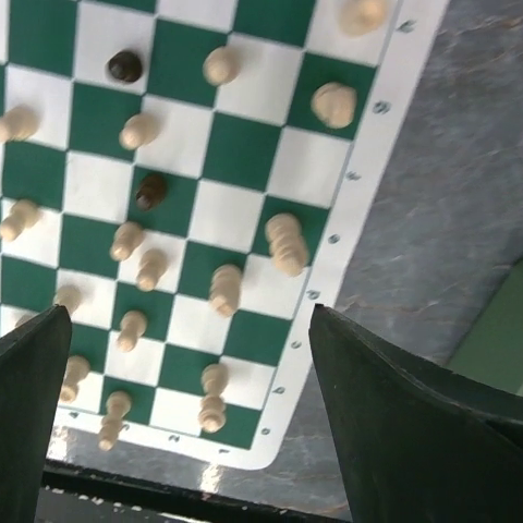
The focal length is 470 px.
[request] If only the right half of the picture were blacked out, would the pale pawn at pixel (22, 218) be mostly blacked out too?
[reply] No.
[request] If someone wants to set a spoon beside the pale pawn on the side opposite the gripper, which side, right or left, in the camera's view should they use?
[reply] Left.
